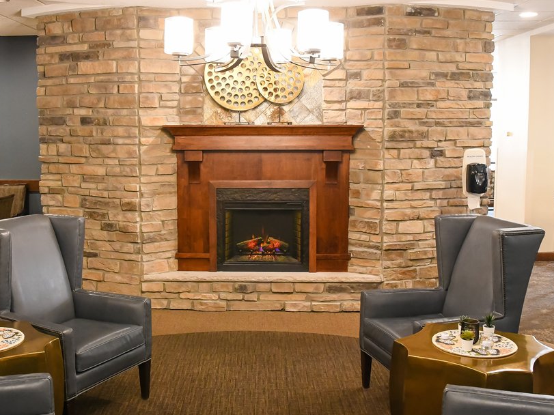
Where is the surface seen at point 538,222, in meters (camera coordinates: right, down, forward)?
(2.81, 0.16, 6.78)

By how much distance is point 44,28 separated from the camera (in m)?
4.95

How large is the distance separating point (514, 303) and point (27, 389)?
7.58 ft

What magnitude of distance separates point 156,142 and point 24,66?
2.61 m

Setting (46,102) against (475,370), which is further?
(46,102)

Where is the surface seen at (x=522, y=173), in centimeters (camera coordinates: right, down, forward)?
(261, -37, 668)

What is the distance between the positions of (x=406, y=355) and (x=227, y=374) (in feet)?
4.59

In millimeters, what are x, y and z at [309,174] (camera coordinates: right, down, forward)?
(260, -275, 5021)

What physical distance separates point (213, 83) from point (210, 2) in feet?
6.98

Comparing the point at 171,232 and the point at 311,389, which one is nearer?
the point at 311,389

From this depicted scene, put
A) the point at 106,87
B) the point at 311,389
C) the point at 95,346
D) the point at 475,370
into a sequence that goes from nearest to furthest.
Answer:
the point at 475,370 → the point at 95,346 → the point at 311,389 → the point at 106,87

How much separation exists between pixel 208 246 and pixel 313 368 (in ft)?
5.43

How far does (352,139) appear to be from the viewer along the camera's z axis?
4.95m

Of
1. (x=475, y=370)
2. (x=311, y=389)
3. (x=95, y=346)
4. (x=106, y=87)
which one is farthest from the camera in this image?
(x=106, y=87)

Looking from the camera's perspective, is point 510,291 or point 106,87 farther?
point 106,87

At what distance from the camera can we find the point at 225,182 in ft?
16.4

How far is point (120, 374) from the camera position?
3259 mm

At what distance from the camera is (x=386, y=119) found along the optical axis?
4.90m

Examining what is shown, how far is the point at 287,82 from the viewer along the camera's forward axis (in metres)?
4.95

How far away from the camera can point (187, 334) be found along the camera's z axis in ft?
14.5

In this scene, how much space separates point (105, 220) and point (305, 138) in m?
1.78

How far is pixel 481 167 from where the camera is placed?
16.7 ft

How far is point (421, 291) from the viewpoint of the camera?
359cm
